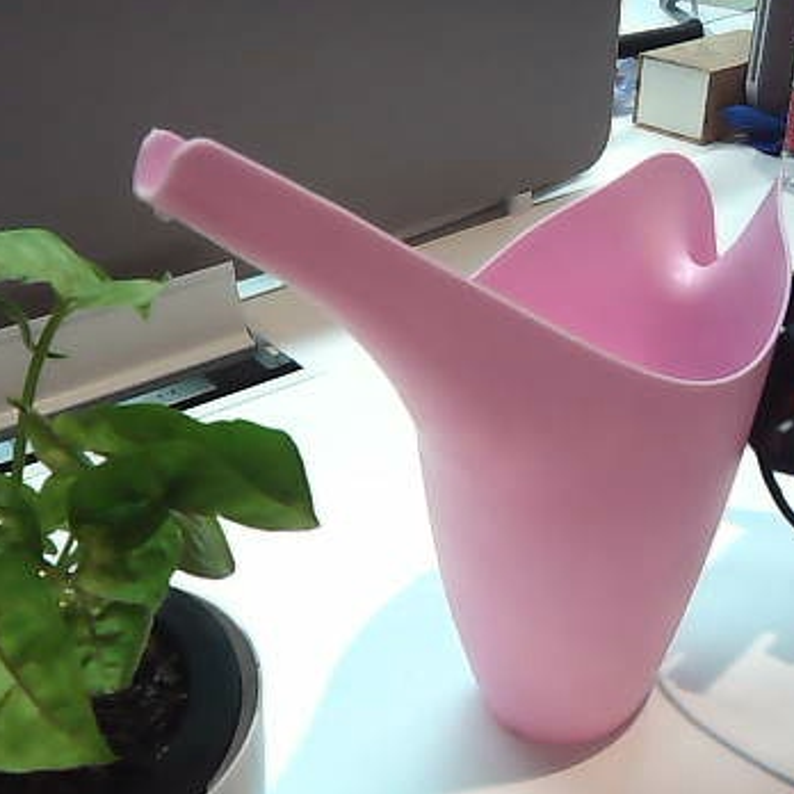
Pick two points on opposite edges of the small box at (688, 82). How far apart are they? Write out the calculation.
Real size: about 11.2 cm
Opposite edges: (640, 78), (742, 88)
Apparent size = sqrt((742 - 640)^2 + (88 - 78)^2) = 102 px
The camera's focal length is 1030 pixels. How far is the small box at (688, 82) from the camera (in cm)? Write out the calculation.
Depth = focal length * real size / apparent size = 1030 * 11.2 / 102 = 113.1 cm
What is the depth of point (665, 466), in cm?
33.7
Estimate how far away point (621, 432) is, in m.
0.319
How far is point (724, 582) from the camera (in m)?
0.536
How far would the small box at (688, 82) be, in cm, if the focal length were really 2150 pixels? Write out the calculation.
Depth = focal length * real size / apparent size = 2150 * 11.2 / 102 = 236.1 cm
